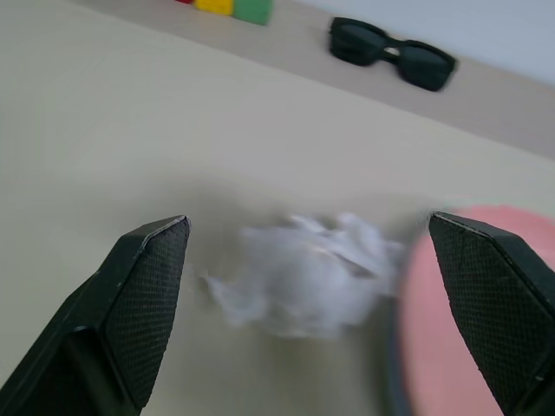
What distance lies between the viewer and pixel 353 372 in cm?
13.9

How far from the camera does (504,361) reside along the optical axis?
0.219 ft

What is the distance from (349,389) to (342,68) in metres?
0.31

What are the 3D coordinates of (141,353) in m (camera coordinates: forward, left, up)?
(0.067, 0.027, -0.029)

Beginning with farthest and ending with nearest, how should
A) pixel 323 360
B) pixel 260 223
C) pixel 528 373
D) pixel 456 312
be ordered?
pixel 260 223
pixel 323 360
pixel 456 312
pixel 528 373

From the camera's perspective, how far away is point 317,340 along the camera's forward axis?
0.15m

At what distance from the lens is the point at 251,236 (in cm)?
17.5

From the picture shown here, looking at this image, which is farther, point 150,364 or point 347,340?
point 347,340

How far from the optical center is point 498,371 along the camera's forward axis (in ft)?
0.23

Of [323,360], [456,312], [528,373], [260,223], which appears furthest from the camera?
[260,223]

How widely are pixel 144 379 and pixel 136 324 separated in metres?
0.01

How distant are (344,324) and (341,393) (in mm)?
28

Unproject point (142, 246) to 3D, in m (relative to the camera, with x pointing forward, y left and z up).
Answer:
(0.071, 0.028, -0.008)

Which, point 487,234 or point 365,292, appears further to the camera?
point 365,292

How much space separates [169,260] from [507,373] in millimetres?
77

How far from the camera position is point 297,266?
6.09 inches

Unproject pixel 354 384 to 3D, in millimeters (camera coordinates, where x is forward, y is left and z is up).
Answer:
(136, -31, -71)

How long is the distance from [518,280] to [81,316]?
0.08 meters

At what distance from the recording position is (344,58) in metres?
0.37

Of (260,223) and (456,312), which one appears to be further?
(260,223)

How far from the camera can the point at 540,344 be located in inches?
2.31

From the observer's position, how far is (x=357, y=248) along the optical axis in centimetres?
17.2
